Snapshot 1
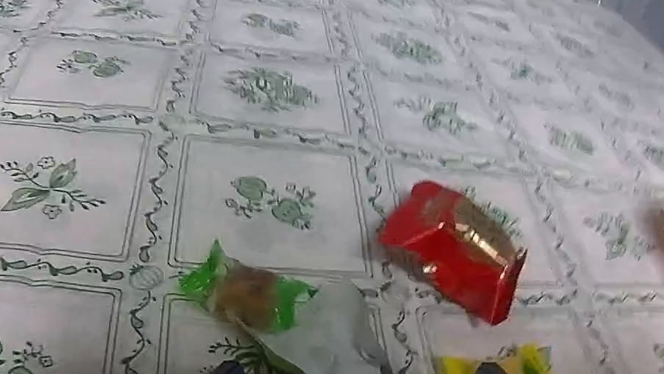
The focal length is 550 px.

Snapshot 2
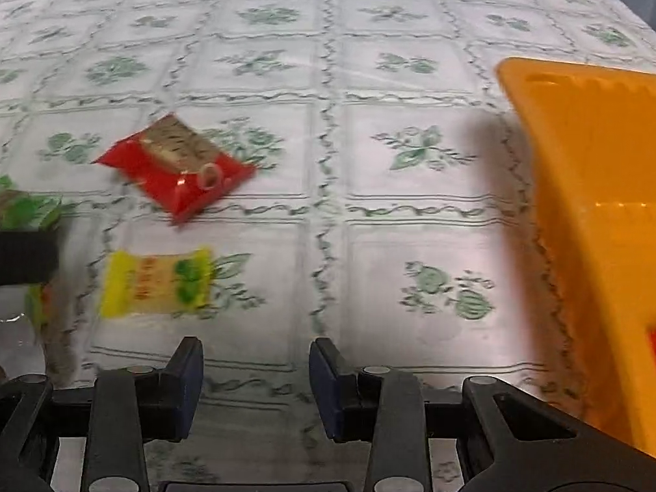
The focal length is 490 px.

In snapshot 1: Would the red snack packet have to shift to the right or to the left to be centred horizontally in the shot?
Left
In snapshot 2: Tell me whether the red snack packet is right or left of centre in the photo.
Left
